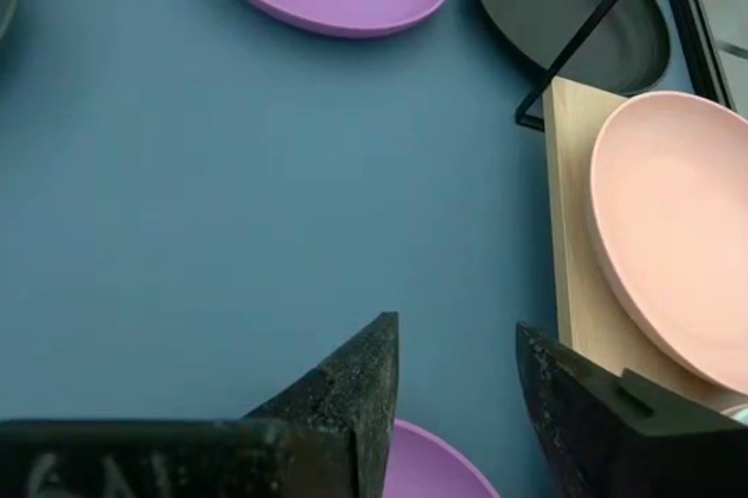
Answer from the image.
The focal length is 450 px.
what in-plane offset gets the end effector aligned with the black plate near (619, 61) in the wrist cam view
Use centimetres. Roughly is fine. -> right 17 cm / up 7 cm
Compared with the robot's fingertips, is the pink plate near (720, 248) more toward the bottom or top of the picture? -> top
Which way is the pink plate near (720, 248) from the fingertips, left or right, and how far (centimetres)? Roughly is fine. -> right 19 cm
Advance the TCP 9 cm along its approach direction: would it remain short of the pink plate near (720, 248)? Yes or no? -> yes
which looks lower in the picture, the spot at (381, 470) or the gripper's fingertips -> the spot at (381, 470)
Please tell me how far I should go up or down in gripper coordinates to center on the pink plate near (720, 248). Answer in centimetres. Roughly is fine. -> down 4 cm
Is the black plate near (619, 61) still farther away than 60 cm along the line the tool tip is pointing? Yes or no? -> no
